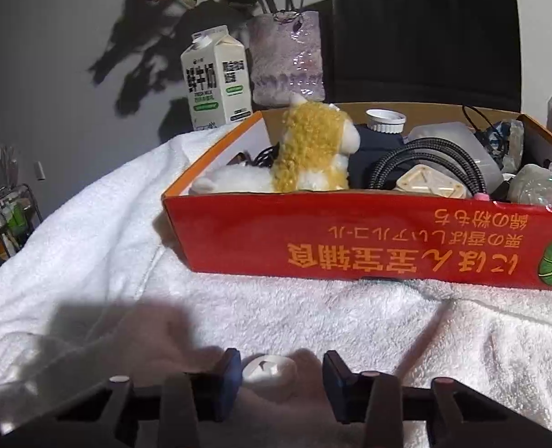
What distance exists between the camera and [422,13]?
1.127 ft

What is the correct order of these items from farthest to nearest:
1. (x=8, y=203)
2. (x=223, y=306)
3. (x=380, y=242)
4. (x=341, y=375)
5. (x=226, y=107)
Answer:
(x=8, y=203) → (x=226, y=107) → (x=223, y=306) → (x=380, y=242) → (x=341, y=375)

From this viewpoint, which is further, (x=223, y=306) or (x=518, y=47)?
(x=518, y=47)

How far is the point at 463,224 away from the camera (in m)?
0.170

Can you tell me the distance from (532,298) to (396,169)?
13.2 cm

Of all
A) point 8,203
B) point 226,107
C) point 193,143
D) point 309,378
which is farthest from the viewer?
point 8,203

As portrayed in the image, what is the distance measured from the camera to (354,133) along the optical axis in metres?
0.226

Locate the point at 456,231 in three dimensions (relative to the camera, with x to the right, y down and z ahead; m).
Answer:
(0.102, 0.001, 0.174)

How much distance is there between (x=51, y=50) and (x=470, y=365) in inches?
51.70

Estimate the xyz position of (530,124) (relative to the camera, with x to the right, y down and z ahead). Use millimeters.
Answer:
(267, -120, 276)

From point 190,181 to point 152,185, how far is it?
9.5 cm

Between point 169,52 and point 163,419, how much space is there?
30.70 inches

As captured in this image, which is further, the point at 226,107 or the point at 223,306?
the point at 226,107

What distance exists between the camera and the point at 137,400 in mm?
76

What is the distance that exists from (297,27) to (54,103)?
0.983 m

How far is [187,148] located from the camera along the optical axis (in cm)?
36.2

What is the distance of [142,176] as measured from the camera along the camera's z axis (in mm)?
341

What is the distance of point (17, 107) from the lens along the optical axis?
1119 millimetres

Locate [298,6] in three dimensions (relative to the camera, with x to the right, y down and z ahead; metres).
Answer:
(0.035, -0.387, 0.504)

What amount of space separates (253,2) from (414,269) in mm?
443

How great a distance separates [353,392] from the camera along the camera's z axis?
9.0cm

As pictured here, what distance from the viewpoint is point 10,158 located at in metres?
1.344

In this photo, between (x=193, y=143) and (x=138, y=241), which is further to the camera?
(x=193, y=143)
